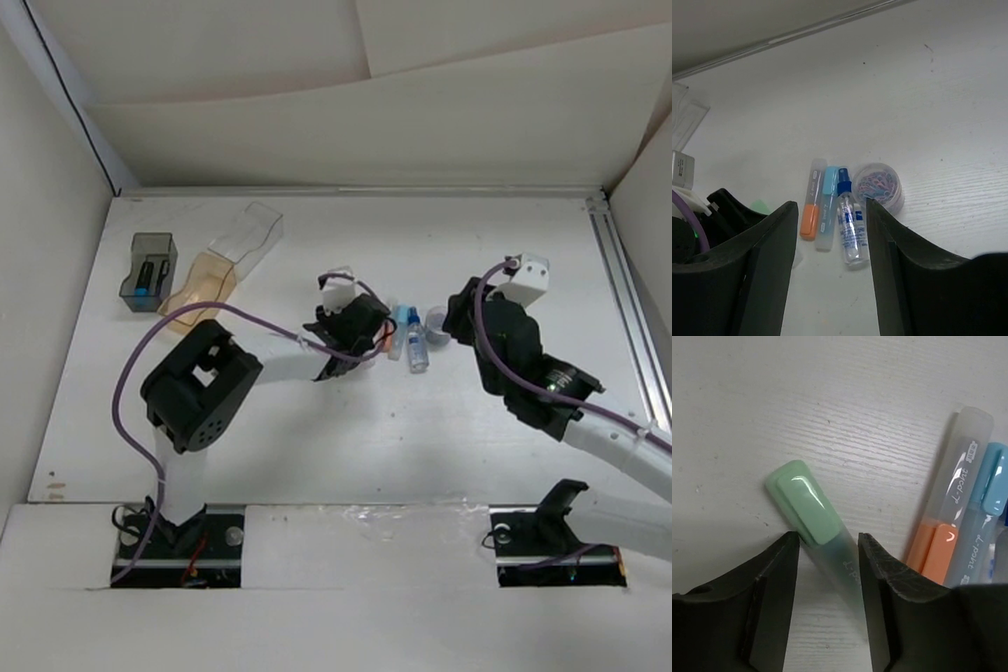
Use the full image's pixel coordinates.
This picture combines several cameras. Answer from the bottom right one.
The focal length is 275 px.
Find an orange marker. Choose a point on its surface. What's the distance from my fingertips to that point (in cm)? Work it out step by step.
Where the fingertips would meet: at (827, 537), depth ≈ 14.9 cm
Orange marker: at (948, 504), depth ≈ 15.9 cm
Forward = object depth − fingertip depth = 15.9 − 14.9 = 1.0 cm
Right of the fingertips ≈ 7.0 cm
Down from the fingertips ≈ -1.8 cm
Distance = √(forward² + right² + down²) = √(1.0² + 7.0² + (-1.8)²) = 7.3 cm
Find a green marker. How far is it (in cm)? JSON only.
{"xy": [805, 501], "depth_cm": 13.9}
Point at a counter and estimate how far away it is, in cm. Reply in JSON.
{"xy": [717, 420], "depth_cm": 14.2}
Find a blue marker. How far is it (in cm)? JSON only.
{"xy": [996, 480], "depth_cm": 16.0}
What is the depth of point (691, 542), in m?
0.141
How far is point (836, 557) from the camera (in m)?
0.149
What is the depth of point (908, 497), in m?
0.166
